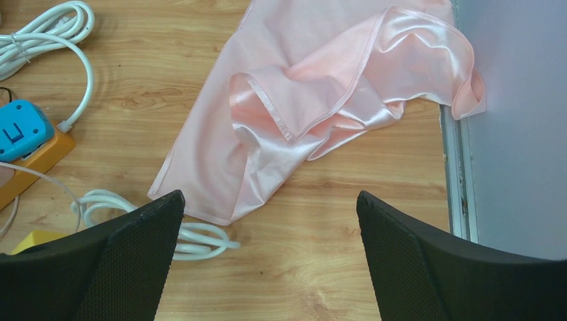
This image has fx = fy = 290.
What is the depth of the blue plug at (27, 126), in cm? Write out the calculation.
Physical size: about 6.5 cm
Edge pixels: (27, 100), (27, 156)
Size in pixels = 156 - 100 = 56 px
Distance from the camera = focal length * physical size / size in pixels = 290 * 6.5 / 56 = 33.7 cm
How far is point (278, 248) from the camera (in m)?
0.343
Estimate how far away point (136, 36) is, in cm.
40.3
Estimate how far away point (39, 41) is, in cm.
37.1
